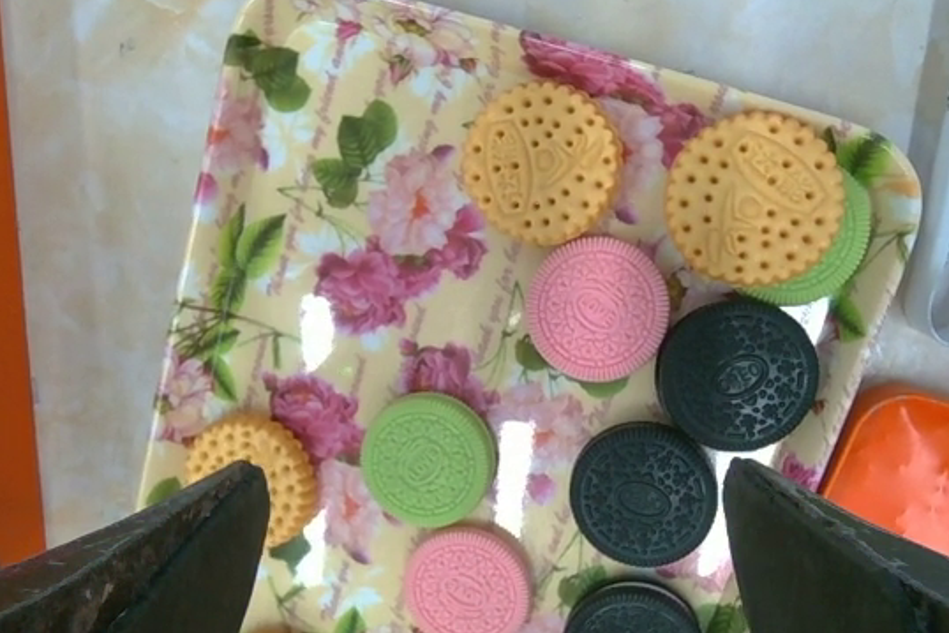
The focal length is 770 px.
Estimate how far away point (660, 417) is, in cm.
24.4
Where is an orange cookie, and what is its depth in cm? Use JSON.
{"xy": [755, 175], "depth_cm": 20.9}
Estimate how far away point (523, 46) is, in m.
0.22
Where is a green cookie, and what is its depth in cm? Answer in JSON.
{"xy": [429, 443], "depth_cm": 25.0}
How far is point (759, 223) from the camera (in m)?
0.21
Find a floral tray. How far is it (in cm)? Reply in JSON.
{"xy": [351, 290], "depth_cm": 25.7}
